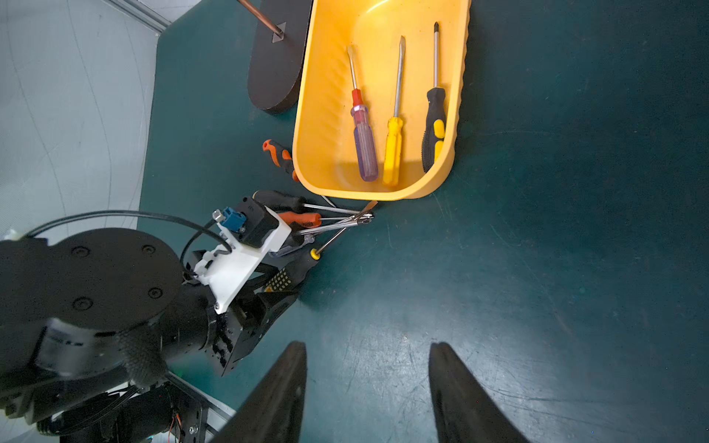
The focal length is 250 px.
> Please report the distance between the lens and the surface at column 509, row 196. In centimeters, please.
22.2
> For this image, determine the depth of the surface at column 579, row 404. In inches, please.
7.2
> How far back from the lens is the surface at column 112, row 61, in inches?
22.6
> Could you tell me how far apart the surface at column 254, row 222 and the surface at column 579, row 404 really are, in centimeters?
28.8
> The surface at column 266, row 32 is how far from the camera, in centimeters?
40.5
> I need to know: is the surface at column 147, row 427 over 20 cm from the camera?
Yes
